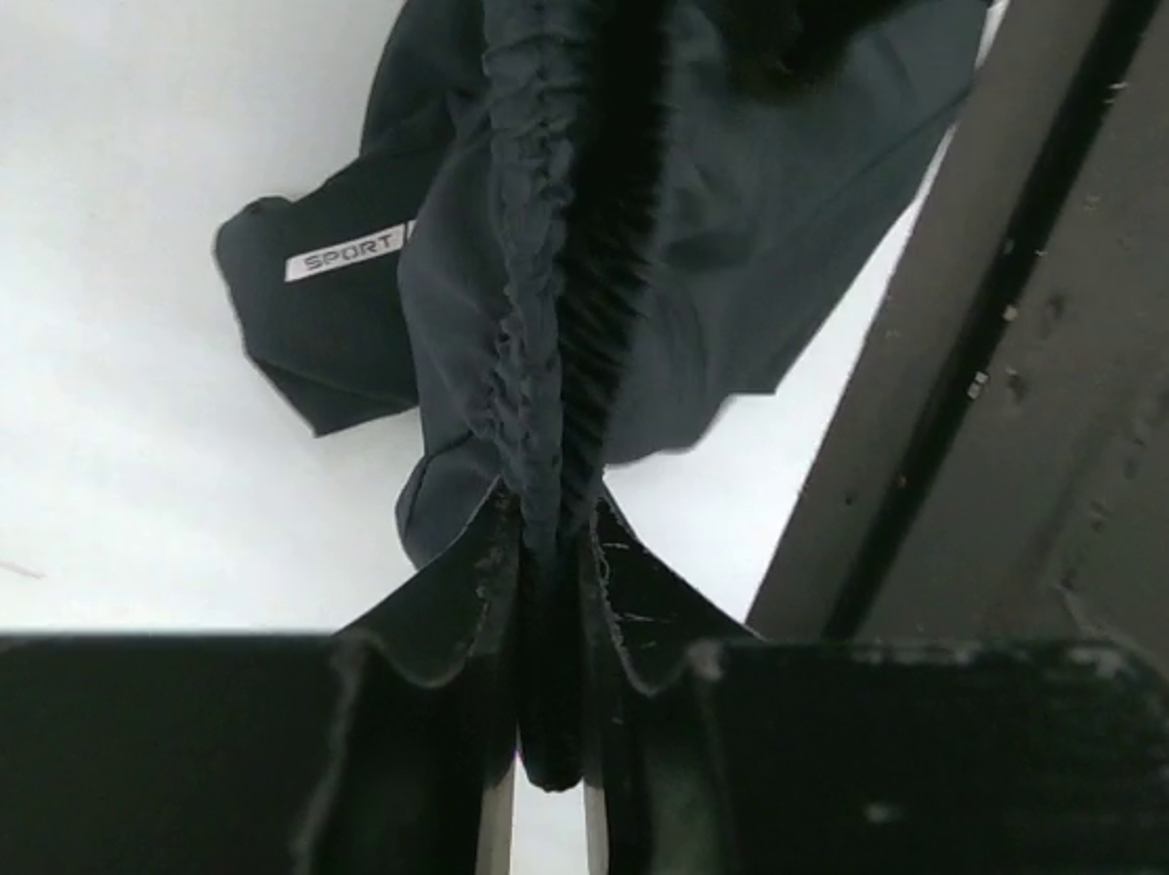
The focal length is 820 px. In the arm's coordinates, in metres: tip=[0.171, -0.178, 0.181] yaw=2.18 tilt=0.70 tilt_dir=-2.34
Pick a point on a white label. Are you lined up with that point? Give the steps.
White label: at (372, 242)
Going straight down, the gripper lands at: (625, 355)
Error right in the picture ≈ -0.083 m
Error up in the picture ≈ 0.044 m
Picture right, in the arm's axes = (cos(yaw), sin(yaw)) = (cos(2.18), sin(2.18)) = (-0.572, 0.820)
Picture up, in the arm's axes = (-sin(yaw), cos(yaw)) = (-0.820, -0.572)
Move = error right × picture right + error up × picture up = -0.083 × (-0.572, 0.820) + 0.044 × (-0.820, -0.572) = (0.011, -0.093) m
Goal = tip + move = (0.171, -0.178) + (0.011, -0.093) = (0.182, -0.271) m
Distance to move = √(0.011² + (-0.093)²) = 0.094 m
Lined up (within 0.02 m)? 0.094 ≥ 0.02, so no
